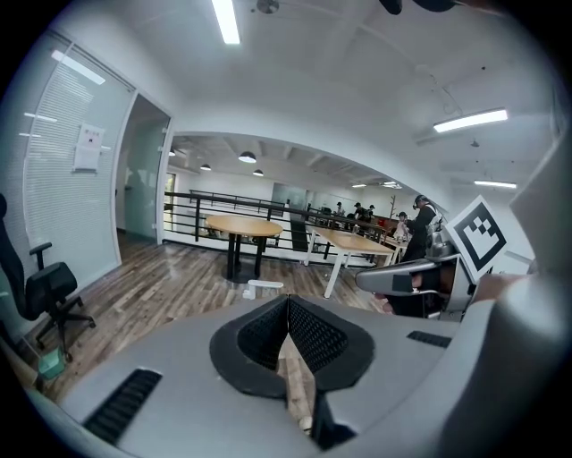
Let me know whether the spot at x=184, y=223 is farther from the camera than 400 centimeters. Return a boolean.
False

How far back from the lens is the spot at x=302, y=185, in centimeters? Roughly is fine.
I'd say 673 centimeters.

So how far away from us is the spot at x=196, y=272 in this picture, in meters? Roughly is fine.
It's roughly 1.57 meters from the lens.

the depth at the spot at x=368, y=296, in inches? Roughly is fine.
Around 69 inches.

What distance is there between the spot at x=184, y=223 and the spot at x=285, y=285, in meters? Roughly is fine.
Approximately 2.46 meters.

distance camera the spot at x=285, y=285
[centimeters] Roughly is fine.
It's about 176 centimeters away.

